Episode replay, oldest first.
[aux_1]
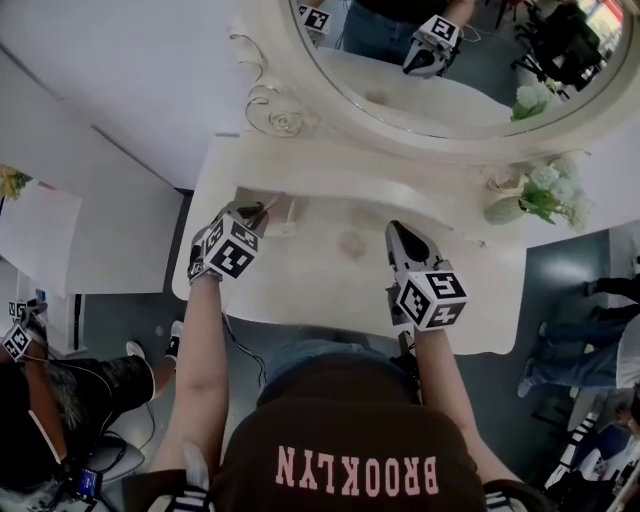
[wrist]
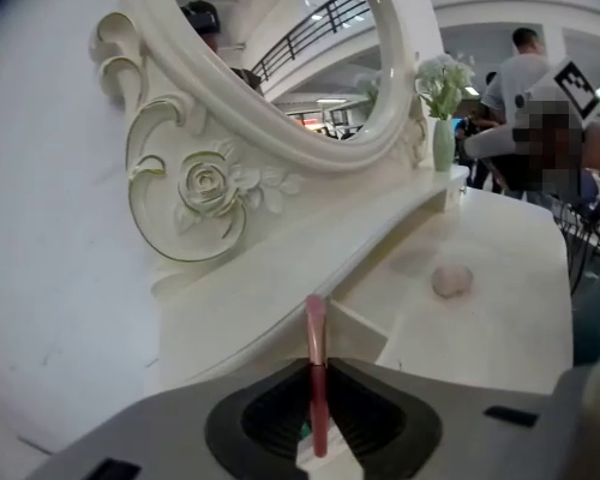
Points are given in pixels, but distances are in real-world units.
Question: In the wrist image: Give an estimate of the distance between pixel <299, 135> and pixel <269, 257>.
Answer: approximately 162 mm

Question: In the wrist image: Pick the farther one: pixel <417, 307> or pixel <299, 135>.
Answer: pixel <299, 135>

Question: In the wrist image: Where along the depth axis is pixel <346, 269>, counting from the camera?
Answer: approximately 165 mm

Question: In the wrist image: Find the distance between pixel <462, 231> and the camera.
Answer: approximately 297 mm

